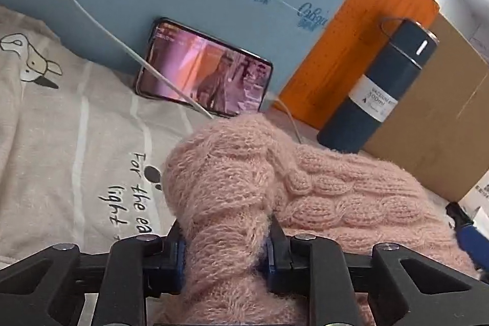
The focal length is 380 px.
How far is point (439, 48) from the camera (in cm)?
58.6
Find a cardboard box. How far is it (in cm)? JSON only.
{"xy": [448, 124], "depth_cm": 67.2}
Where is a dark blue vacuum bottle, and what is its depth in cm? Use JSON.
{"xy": [376, 88], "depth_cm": 50.2}
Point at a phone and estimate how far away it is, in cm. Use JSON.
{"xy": [202, 78], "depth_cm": 38.7}
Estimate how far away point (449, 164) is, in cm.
72.7
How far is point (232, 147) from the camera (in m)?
0.122
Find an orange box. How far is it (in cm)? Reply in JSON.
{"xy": [361, 27], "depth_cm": 52.9}
